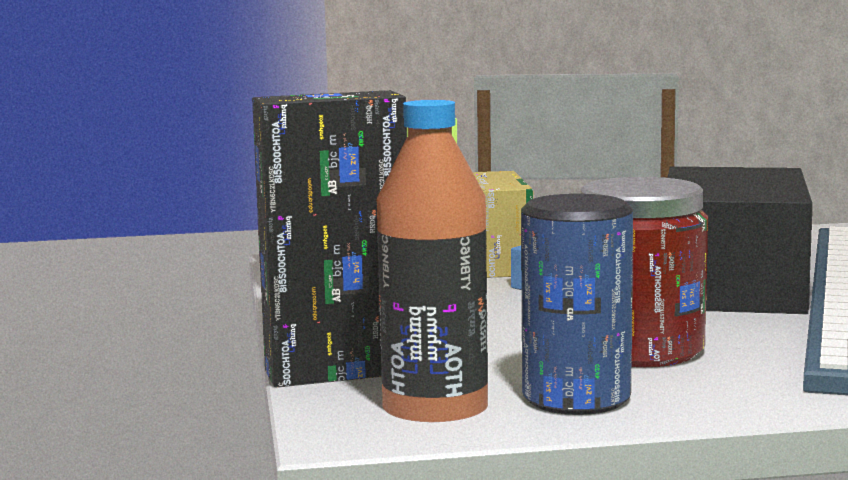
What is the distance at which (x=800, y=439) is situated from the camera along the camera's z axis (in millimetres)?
811

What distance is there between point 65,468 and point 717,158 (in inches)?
94.61

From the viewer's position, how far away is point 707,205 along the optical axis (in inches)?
40.97

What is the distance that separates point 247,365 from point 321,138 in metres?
3.05

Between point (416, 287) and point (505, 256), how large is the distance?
36.1cm

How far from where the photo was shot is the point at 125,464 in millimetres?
3170

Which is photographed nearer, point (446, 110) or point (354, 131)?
point (446, 110)

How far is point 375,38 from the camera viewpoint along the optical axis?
6.02 metres

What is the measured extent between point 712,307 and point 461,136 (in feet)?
15.16

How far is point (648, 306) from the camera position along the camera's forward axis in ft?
2.99

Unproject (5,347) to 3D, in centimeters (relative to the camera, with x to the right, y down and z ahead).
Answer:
(-120.4, 30.9, 409.6)

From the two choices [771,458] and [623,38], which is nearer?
[771,458]

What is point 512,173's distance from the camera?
48.63 inches

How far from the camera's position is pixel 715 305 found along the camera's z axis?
1.05 m

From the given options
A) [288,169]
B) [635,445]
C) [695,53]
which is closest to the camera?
[635,445]

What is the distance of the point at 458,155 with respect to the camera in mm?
823

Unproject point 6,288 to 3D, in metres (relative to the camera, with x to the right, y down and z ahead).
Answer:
(-1.403, 0.163, 4.786)
